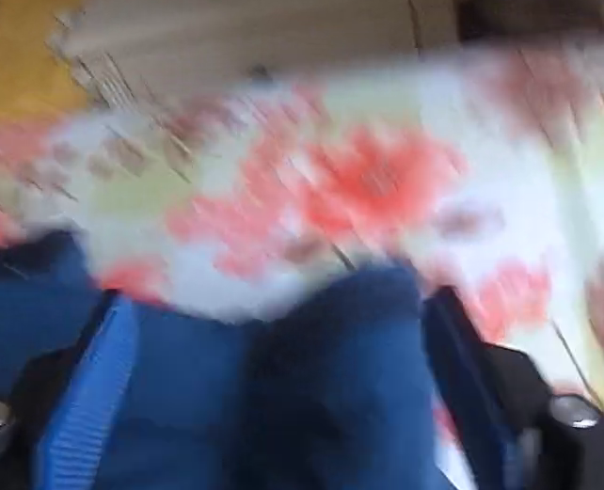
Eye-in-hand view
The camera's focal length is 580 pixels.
Query: depth of point [218, 84]
[inches] Just the number.
Result: 29.3
Query: By what amount is point [163, 145] deeper than point [537, 230] in inches? Just the number.
Result: 3.4
Query: Let me know how far beyond point [324, 2] point [120, 85] sits along the viewing direction. [inches] Just the number.
Result: 4.3
Query: Is point [50, 118] less than 7.7 in away from where the picture was taken? True or false?
Result: False
Query: Say the depth of point [567, 144]. [inches] Just the number.
Result: 10.4
Query: What distance is there between point [218, 84] and point [567, 144] in inches? Just the number.
Result: 22.2
